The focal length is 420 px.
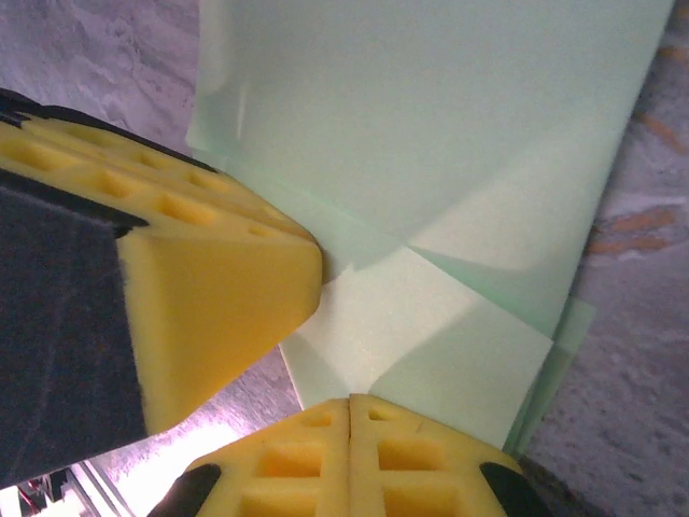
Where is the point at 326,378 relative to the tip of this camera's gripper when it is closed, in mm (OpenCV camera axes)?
(-6, -7, 5)

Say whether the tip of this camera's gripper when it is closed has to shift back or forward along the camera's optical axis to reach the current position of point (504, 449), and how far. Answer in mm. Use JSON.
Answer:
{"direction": "back", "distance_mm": 21}

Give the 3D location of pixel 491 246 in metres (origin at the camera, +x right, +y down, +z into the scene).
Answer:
(0.023, -0.002, 0.068)

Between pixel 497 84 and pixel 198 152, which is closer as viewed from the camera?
pixel 497 84

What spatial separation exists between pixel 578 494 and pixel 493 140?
0.058 metres

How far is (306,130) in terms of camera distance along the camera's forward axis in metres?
0.088

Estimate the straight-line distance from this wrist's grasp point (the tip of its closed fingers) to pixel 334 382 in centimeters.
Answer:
0.9

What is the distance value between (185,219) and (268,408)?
0.065 metres

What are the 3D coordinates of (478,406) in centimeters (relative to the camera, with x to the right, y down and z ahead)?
(2.3, 2.6, 7.3)

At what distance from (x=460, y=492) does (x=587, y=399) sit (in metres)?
0.024

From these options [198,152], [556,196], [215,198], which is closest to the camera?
[556,196]

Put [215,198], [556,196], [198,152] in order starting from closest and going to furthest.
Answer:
[556,196] → [215,198] → [198,152]

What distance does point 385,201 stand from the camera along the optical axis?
0.079 metres

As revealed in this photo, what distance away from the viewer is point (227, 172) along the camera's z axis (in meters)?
0.108

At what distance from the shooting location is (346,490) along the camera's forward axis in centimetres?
5.8

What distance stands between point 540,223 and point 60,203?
0.220 ft

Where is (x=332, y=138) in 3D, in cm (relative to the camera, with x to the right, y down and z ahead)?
(-0.3, -2.4, 8.4)

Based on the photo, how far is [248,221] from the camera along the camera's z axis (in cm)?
8.0

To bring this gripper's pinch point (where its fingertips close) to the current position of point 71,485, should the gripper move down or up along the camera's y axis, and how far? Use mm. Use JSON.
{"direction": "down", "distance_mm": 129}

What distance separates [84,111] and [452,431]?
168 millimetres

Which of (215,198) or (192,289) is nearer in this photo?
(192,289)

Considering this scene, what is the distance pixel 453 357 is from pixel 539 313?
1.7cm

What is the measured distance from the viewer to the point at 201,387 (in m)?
0.071

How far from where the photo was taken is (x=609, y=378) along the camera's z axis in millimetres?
60

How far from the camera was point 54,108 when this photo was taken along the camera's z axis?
94 mm

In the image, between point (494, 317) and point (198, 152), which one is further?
point (198, 152)

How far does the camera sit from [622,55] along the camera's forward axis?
0.170 feet
